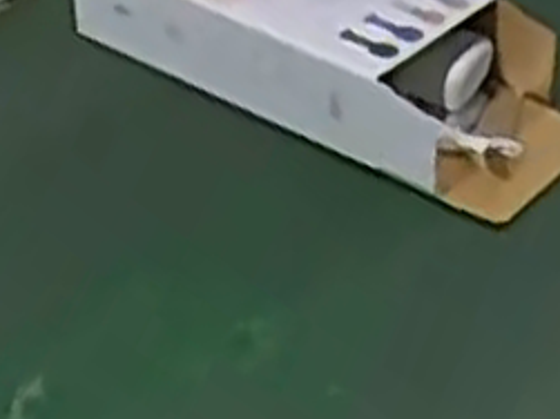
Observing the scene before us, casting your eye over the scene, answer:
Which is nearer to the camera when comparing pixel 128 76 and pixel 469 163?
pixel 469 163

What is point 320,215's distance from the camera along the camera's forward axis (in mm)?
705

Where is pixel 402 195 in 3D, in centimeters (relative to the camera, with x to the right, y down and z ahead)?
(5.5, -0.6, 68.5)

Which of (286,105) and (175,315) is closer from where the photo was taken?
(175,315)

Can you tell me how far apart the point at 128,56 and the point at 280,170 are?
0.105 meters

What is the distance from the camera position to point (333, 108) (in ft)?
2.260

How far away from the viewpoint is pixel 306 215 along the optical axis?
2.326 feet

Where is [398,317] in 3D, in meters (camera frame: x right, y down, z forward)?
(0.054, 0.049, 0.693)

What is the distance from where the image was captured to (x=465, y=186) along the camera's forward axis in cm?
68.4

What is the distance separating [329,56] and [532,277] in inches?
5.35

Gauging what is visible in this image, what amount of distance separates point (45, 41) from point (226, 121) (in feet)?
0.364

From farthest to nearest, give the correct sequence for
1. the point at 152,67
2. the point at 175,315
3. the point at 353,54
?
the point at 152,67
the point at 353,54
the point at 175,315

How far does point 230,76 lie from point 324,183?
0.069 metres

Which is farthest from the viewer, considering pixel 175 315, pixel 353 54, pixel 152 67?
pixel 152 67

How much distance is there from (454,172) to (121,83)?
0.585ft

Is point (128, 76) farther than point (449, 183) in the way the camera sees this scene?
Yes

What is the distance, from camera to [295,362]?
60.3 cm

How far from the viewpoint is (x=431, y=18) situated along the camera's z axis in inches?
27.75

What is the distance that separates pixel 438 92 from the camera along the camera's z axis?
28.23 inches

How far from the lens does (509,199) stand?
26.96 inches

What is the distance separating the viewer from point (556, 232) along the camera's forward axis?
695 mm

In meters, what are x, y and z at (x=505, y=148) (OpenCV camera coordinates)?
(0.102, -0.028, 0.694)

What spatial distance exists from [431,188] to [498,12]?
0.097m
